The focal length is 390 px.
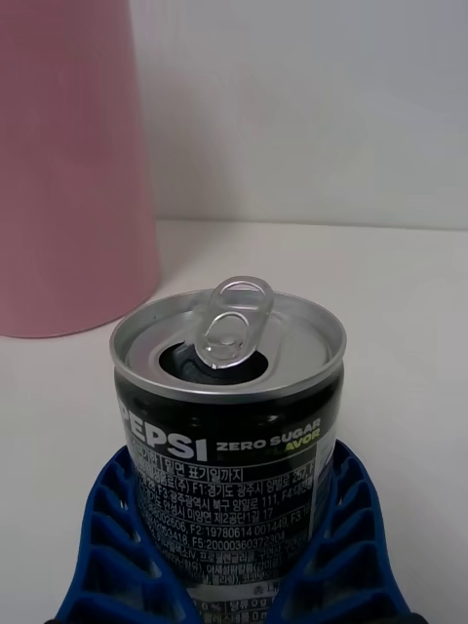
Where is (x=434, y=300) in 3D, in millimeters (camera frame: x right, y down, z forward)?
(149, -10, 278)

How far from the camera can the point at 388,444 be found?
0.182 meters

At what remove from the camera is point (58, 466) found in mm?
177

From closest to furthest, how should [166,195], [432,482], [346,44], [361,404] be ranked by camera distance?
[432,482]
[361,404]
[346,44]
[166,195]

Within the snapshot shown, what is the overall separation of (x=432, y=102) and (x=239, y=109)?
0.161 m

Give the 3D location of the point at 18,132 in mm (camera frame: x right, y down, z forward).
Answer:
(-102, -88, 183)

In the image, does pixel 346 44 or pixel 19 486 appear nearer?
pixel 19 486

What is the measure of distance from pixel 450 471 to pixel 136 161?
0.244 meters

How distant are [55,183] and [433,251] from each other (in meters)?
0.307

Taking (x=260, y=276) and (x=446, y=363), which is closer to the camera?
(x=446, y=363)

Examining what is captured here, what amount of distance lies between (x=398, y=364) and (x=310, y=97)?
237mm

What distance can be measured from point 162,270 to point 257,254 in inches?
3.34

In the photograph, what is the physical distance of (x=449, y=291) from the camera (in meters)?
0.288

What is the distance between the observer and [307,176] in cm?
36.2

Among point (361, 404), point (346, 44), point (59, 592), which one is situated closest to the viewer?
point (59, 592)

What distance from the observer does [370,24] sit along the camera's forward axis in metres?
0.289

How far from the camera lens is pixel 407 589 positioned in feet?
0.441

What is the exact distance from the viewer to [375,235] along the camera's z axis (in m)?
0.369

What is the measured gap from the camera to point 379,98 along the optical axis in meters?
0.317

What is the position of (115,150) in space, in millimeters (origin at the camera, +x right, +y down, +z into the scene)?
(-66, -95, 221)

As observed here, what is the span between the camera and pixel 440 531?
0.149 m

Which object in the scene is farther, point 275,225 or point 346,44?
point 275,225

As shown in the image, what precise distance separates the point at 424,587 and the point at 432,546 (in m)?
0.016
